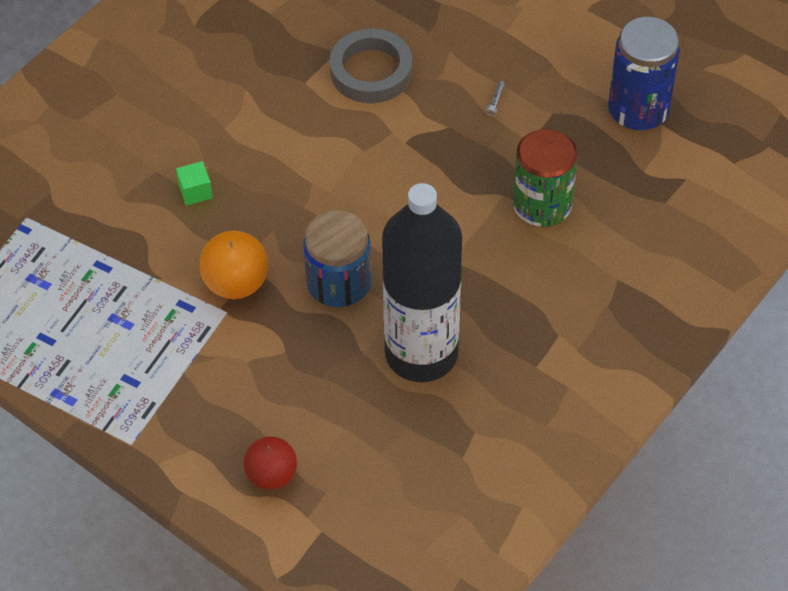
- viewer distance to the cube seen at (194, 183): 240 cm
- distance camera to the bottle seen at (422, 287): 211 cm
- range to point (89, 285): 236 cm
